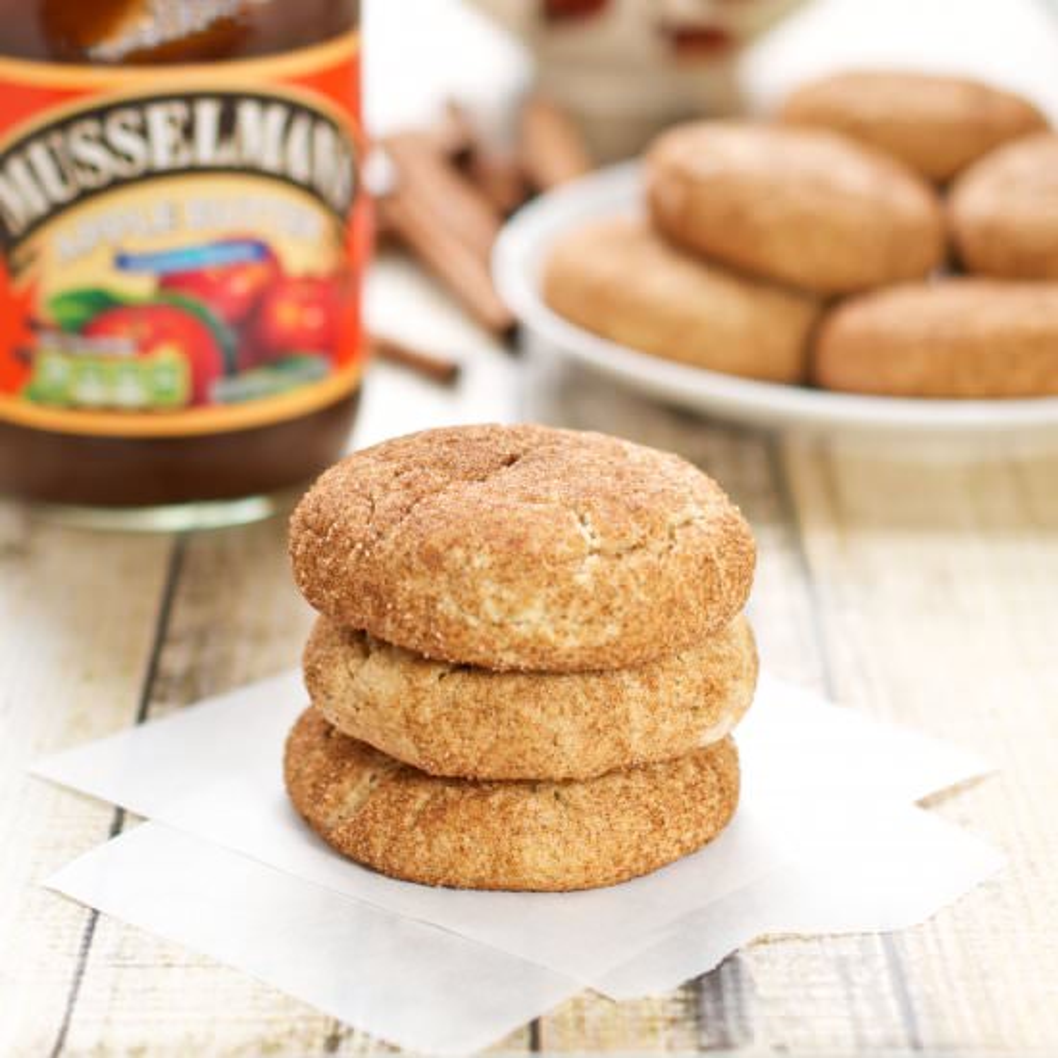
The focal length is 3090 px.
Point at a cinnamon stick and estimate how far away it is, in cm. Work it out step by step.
Position in the image: (447, 256)
Opposite edges: (391, 195), (512, 329)
Apparent span = √((512 − 391)² + (329 − 195)²) = 181 px
Actual span ≈ 4.2 cm
Distance = focal length × actual span / apparent span = 3090 × 4.2 / 181 = 71.7 cm
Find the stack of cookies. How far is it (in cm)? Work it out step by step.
Position in the image: (520, 656)
Opposite edges: (428, 883), (612, 437)
Apparent span = √((612 − 428)² + (883 − 437)²) = 482 px
Actual span ≈ 7.1 cm
Distance = focal length × actual span / apparent span = 3090 × 7.1 / 482 = 45.5 cm
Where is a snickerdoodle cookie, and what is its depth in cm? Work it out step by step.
Position in the image: (522, 549)
Opposite edges: (291, 533), (753, 560)
Apparent span = √((753 − 291)² + (560 − 533)²) = 463 px
Actual span ≈ 6.7 cm
Distance = focal length × actual span / apparent span = 3090 × 6.7 / 463 = 44.7 cm
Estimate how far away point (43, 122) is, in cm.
54.6
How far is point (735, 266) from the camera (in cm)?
63.5
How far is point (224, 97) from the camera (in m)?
0.548
